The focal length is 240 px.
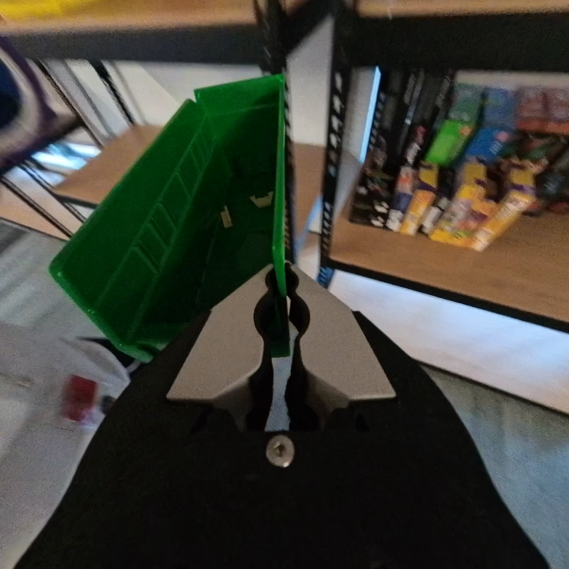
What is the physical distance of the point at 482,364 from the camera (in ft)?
3.49

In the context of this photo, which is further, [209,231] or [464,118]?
[464,118]

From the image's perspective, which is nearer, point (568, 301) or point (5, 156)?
point (568, 301)

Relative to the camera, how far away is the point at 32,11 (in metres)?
0.51

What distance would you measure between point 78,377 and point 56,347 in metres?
0.05

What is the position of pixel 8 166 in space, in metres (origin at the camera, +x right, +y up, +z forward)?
(-1.501, 0.638, 1.297)

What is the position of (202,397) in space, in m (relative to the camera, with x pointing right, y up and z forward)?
(-0.022, -0.030, 0.064)

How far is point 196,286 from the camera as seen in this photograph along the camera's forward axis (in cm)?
22.4

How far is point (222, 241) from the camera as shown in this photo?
0.26 meters

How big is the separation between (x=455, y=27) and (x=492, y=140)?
44.5 centimetres

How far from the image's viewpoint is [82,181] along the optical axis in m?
1.09

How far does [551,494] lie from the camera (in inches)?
35.07

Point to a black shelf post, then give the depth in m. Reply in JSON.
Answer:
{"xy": [278, 46], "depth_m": 0.359}

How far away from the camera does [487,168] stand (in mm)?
640

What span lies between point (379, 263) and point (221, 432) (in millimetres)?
728

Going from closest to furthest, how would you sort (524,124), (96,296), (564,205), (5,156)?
(96,296)
(524,124)
(564,205)
(5,156)

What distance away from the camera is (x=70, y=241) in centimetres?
12.2

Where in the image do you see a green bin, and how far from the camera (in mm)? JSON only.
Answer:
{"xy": [172, 221], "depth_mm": 200}

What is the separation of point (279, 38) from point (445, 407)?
1.621ft
